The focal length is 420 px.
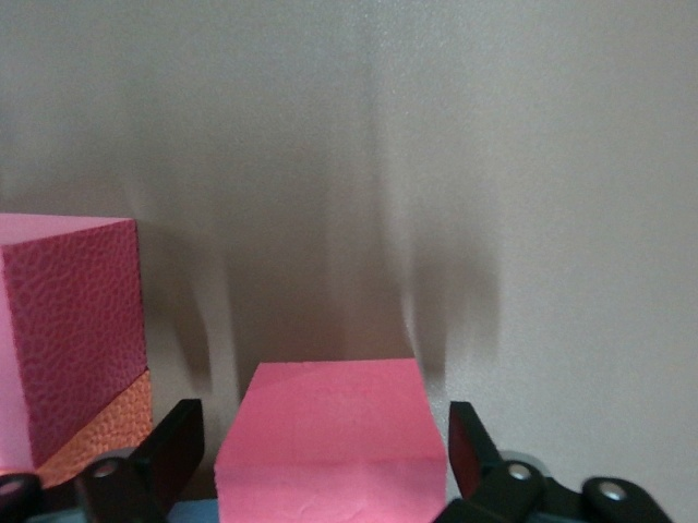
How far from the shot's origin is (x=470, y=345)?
16.2 cm

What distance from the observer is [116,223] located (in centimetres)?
14.2

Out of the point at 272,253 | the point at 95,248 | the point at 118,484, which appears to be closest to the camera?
the point at 118,484

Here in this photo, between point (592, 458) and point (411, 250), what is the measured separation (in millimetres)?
115

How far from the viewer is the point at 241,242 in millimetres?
155

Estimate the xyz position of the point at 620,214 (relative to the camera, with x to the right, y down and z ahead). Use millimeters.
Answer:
(96, -19, 151)

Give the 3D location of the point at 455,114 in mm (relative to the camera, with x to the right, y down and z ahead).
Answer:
(35, -52, 145)

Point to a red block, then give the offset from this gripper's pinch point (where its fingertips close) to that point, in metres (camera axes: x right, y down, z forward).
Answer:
[333,437], offset (0.005, -0.015, -0.047)

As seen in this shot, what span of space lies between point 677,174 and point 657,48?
0.043m

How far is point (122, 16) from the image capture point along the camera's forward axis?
0.459ft

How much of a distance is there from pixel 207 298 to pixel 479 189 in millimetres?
108

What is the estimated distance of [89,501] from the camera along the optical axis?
3.72 inches

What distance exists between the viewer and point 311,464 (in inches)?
4.22

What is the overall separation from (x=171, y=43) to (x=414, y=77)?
8.3 centimetres

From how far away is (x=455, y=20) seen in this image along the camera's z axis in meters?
0.139

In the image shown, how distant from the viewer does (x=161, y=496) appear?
4.63 inches

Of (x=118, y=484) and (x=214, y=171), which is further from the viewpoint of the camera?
(x=214, y=171)
